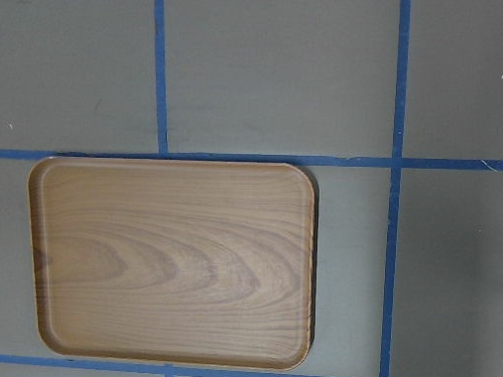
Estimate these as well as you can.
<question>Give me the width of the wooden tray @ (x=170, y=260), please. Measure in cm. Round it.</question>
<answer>It's about 31 centimeters across.</answer>
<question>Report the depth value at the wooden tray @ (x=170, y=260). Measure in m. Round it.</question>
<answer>It's roughly 0.50 meters from the lens.</answer>
